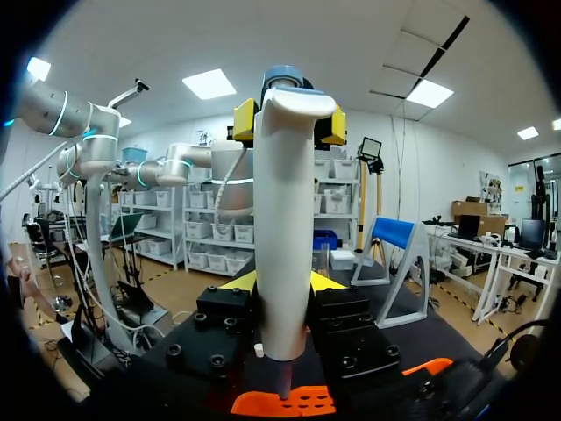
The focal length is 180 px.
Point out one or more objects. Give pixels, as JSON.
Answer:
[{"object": "pipette", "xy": [285, 202]}]

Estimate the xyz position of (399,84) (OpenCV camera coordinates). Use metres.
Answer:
(1.486, -1.560, 1.663)

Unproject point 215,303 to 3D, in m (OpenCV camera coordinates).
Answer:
(-0.030, 0.042, 0.067)

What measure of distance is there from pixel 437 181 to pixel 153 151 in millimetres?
5544

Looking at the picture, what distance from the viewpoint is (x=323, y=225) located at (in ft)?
8.822

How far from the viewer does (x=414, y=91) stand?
5.455ft

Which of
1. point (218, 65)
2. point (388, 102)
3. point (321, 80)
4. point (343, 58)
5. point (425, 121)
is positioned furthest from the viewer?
point (425, 121)

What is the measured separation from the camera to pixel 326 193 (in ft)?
6.986

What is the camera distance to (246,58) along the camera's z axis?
153.0cm

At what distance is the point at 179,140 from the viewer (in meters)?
2.988

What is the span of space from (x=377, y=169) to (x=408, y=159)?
3.303ft

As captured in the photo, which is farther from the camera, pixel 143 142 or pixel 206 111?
pixel 143 142

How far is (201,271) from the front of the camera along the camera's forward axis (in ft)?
8.110

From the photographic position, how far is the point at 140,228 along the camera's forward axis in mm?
2526

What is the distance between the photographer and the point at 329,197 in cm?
211.8

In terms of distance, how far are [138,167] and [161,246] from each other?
8.293ft

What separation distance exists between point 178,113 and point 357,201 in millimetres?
3352

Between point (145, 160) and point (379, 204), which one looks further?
point (145, 160)
